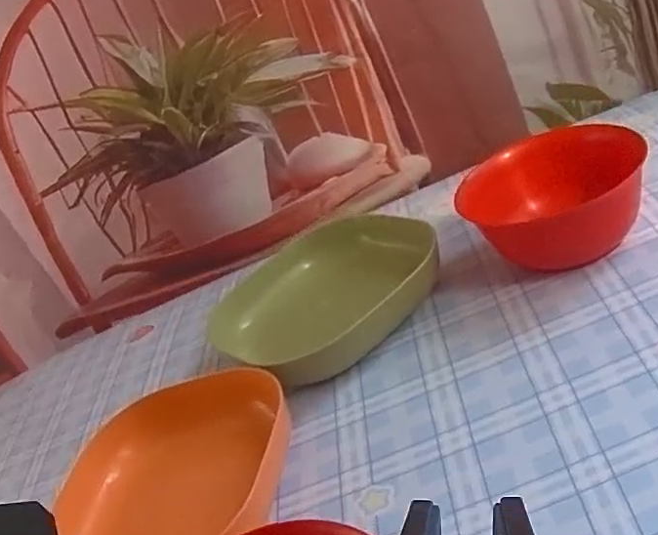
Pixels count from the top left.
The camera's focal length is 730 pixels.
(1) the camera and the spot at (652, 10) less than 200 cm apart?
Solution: yes
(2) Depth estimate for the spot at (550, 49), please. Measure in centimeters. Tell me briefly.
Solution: Relative to the camera, the spot at (550, 49) sits at a depth of 70.6 cm.
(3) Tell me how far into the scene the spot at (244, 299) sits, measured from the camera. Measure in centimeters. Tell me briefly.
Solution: The spot at (244, 299) appears at a camera distance of 50.6 cm.
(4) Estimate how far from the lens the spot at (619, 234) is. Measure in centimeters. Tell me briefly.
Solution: Measured from the camera, the spot at (619, 234) is 37.9 cm away.
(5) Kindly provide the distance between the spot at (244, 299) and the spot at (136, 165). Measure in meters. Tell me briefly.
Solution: The 3D distance between the spot at (244, 299) and the spot at (136, 165) comes to 0.310 m.
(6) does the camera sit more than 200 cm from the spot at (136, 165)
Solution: no
